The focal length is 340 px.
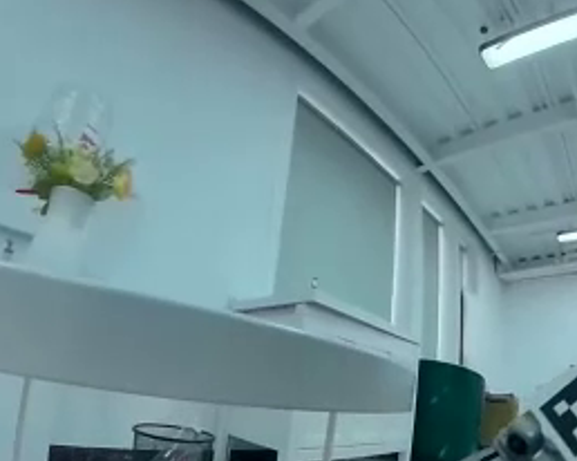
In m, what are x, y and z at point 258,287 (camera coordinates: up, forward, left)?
(-0.288, 1.710, 0.154)

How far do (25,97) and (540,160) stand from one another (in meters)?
4.23

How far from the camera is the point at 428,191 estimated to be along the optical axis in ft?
12.47

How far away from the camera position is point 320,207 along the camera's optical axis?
2.39m

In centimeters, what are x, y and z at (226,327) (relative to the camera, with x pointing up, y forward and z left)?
(-2.7, 9.1, 1.7)

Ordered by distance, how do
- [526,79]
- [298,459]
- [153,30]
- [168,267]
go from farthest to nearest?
[526,79], [153,30], [168,267], [298,459]

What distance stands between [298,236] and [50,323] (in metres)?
2.08

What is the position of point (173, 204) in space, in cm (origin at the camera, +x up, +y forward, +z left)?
(12.8, 151.2, 51.6)

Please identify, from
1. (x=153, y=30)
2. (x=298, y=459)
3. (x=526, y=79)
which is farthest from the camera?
(x=526, y=79)

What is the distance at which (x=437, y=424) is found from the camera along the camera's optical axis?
1.84 m

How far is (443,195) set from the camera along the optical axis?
3972mm

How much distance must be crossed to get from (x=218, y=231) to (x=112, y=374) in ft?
5.23

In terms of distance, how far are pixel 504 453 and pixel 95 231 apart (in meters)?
1.41

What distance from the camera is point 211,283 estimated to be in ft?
5.02

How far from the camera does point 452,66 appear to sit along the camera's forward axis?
2588 mm

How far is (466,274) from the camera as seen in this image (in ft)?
14.00

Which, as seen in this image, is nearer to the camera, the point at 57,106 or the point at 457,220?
the point at 57,106

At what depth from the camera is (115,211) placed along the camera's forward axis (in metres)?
1.32

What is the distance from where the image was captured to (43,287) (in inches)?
2.77

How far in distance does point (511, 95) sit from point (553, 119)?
0.42 m

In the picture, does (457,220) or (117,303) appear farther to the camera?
(457,220)

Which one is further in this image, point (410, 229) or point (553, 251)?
point (553, 251)

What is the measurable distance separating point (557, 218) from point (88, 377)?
16.479 feet
